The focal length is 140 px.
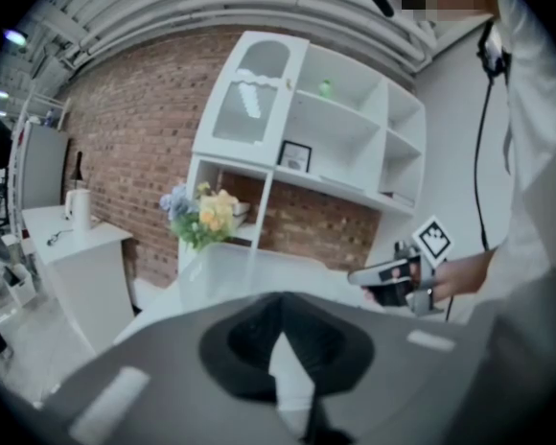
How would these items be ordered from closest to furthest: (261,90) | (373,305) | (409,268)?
(409,268)
(261,90)
(373,305)

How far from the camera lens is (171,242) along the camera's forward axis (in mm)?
805

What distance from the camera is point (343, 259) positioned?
2.893 feet

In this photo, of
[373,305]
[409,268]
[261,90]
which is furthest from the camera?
[373,305]

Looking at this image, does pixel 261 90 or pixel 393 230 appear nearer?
pixel 261 90

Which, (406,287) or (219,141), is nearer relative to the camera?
(406,287)

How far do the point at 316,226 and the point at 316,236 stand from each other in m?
0.06

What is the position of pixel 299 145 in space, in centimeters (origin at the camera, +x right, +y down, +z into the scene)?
(11.0, -39.9, 68.6)

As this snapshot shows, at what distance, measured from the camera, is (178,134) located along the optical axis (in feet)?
2.33

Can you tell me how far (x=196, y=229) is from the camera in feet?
1.26

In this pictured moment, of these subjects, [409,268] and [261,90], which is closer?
[409,268]

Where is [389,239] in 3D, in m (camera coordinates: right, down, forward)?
(0.617, 0.094, 0.676)

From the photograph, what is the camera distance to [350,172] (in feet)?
2.29

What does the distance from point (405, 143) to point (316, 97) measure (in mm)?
468

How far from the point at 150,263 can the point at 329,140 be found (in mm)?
1414

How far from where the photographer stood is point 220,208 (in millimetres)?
424

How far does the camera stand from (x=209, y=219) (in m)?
0.37

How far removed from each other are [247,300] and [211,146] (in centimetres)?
51.6

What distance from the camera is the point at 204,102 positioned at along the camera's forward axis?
2.250 ft

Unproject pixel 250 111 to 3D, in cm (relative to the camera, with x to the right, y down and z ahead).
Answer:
(-9.9, -39.7, 43.8)

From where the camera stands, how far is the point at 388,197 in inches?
21.25

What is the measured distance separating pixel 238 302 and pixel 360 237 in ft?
3.17

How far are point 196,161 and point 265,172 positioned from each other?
0.26m
